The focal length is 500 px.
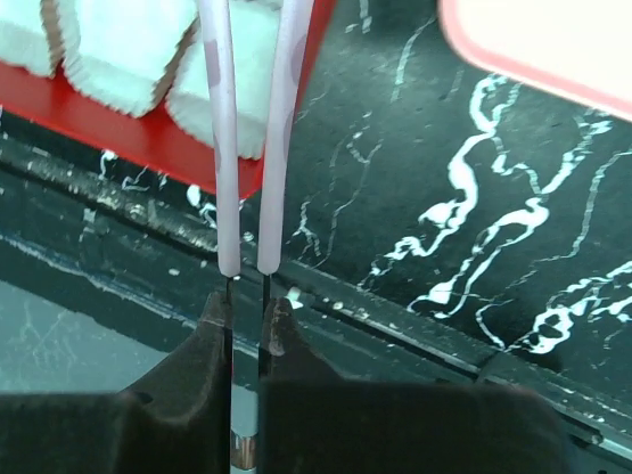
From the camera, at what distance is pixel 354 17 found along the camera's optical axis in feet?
0.825

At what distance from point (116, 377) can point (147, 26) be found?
338 millimetres

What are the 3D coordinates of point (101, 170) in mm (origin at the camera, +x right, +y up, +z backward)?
(-147, 46, -330)

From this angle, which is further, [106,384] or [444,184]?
[106,384]

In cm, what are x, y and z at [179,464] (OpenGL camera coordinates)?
(-1.4, -2.3, -4.9)

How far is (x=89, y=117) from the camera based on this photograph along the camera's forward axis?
0.864 ft

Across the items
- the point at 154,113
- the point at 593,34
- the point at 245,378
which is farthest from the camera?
the point at 154,113

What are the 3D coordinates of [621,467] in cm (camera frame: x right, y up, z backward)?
(23.7, -18.0, -39.4)

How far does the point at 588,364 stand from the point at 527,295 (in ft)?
0.243

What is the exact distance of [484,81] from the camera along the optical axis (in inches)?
10.17

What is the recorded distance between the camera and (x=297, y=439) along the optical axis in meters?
0.031

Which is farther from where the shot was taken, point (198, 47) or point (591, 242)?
point (591, 242)

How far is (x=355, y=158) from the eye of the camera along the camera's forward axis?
295mm

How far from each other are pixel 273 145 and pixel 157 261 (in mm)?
279

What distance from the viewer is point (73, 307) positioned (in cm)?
41.9

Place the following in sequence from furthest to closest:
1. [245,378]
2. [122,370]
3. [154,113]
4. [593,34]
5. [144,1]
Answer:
[122,370] > [154,113] > [144,1] > [593,34] > [245,378]

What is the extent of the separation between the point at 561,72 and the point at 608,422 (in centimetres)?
27.1

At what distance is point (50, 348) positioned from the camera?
464 millimetres

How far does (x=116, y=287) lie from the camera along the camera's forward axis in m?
0.394

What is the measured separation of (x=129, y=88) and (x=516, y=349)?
307 mm

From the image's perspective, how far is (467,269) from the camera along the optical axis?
32.3cm

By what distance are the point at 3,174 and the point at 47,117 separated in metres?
0.152

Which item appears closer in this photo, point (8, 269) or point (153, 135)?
point (153, 135)
